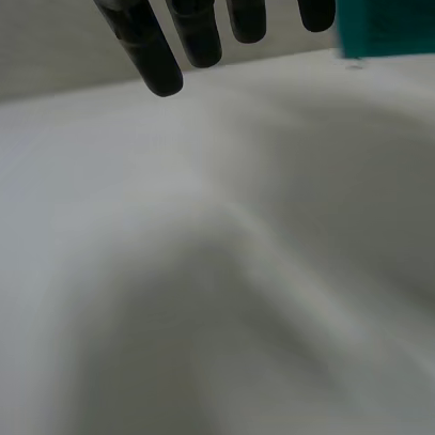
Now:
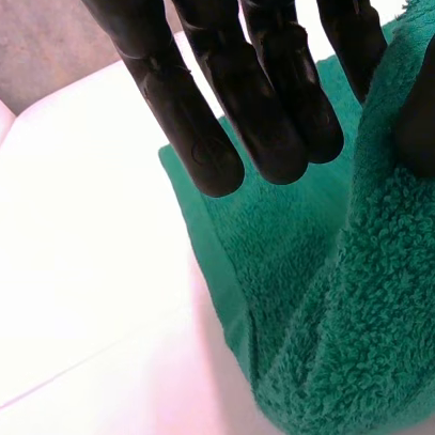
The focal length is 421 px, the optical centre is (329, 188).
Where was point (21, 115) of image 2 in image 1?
out of view
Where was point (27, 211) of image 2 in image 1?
out of view
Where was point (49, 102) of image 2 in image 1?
out of view
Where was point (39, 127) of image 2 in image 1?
out of view
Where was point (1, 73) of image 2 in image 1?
out of view
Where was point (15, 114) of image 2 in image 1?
out of view
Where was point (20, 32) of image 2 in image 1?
out of view
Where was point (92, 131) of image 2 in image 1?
out of view
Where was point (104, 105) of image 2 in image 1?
out of view
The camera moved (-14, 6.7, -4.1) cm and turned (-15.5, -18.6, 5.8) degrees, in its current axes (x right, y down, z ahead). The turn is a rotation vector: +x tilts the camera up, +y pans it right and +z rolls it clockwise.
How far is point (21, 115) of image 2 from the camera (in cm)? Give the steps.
In image 1: out of view, so can't triangulate
Estimated depth ≈ 56.5 cm
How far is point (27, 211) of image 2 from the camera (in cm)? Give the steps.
In image 1: out of view, so can't triangulate
Estimated depth ≈ 35.1 cm
